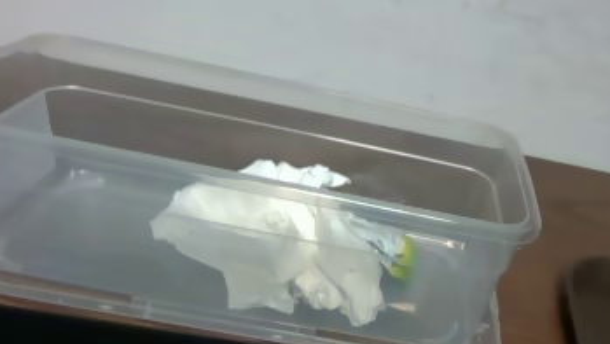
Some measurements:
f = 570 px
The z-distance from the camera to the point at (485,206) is 0.365 metres.
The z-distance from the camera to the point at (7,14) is 0.649 metres.
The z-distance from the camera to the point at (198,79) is 0.403 metres.
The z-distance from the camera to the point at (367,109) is 0.388 metres.
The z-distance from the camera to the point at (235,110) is 0.408 metres.
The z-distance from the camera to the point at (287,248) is 0.302 metres.
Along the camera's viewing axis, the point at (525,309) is 0.370 metres out.
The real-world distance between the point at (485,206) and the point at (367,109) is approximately 0.103 metres.
